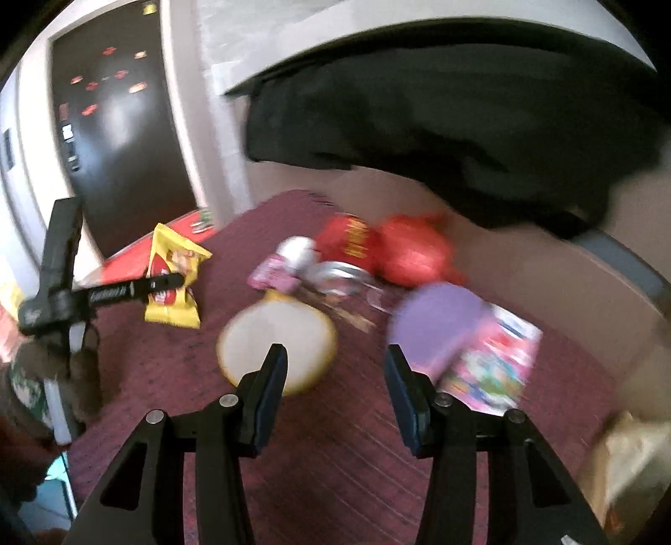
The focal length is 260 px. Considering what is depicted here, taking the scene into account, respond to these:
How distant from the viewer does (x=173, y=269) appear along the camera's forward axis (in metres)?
0.240

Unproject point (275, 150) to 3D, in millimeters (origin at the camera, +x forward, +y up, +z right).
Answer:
(408, 239, -104)

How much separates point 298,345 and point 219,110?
0.704 metres

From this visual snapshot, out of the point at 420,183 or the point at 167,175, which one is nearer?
the point at 420,183

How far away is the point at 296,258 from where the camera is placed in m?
0.312

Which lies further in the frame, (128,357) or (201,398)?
(128,357)

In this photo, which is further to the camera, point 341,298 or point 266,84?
point 266,84

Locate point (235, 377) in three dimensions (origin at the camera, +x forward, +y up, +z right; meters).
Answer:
(0.197, -0.078, -0.083)

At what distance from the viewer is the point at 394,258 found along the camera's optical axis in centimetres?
23.7

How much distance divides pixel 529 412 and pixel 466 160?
0.206 m

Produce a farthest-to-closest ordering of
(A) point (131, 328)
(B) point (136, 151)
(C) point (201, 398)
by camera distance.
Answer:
(B) point (136, 151) → (A) point (131, 328) → (C) point (201, 398)

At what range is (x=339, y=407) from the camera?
0.185m

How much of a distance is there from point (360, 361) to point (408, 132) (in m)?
0.209

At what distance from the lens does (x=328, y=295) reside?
0.281 metres

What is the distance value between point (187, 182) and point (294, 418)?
7.245ft

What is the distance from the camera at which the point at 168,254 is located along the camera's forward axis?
239 mm

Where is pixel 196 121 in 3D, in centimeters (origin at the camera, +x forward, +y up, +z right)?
(53.5, 45.2, -37.9)

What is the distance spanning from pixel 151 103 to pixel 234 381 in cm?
220.2

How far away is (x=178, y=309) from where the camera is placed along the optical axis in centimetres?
24.8

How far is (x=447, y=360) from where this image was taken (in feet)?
0.581

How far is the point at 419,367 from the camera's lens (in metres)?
0.175

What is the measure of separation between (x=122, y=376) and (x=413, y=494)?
1.033 feet

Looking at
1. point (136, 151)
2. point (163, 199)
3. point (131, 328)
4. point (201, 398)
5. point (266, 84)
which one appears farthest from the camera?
point (163, 199)
